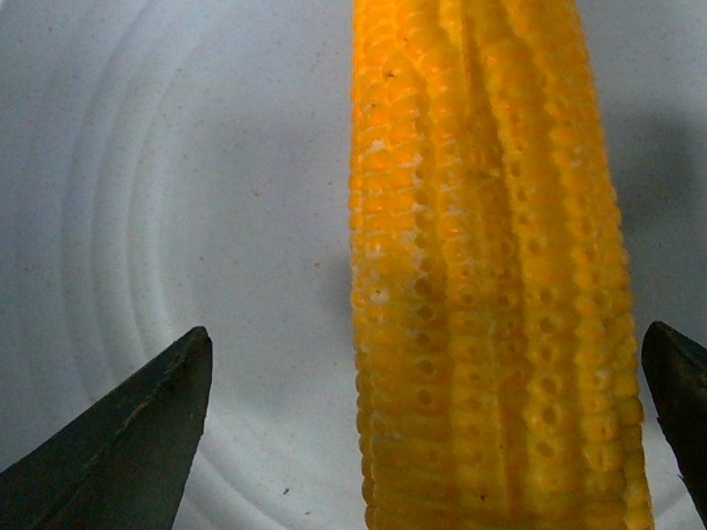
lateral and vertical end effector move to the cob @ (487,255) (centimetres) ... right 0.8; up 2.6
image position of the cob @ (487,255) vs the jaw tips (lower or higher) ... higher
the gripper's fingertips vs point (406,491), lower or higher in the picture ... higher
